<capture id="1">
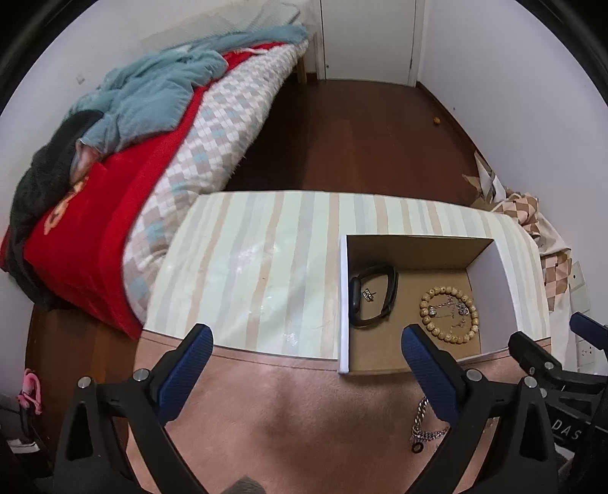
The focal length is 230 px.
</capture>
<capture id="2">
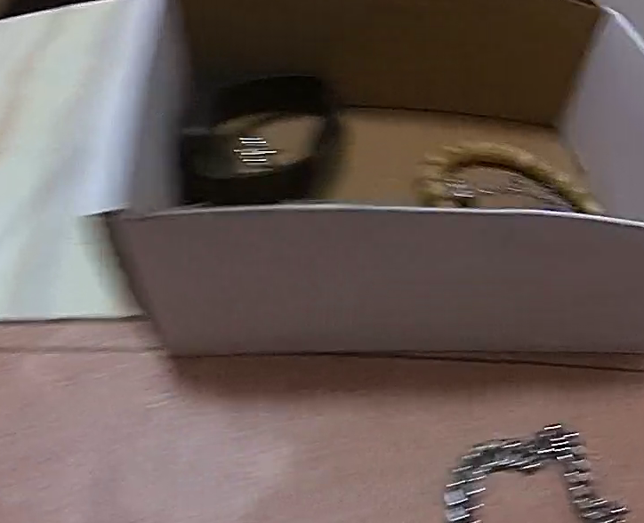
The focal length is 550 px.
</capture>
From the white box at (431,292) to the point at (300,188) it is 7.3 cm.
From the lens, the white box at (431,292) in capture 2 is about 13.5 cm away.
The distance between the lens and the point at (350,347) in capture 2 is 15.9 cm.
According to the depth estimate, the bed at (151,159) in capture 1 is 33.6 cm from the camera.
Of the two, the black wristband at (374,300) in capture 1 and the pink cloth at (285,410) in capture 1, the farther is the black wristband.
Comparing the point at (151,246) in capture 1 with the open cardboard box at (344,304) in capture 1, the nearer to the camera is the open cardboard box at (344,304) in capture 1.
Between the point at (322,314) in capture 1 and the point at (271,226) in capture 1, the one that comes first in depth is the point at (322,314) in capture 1.
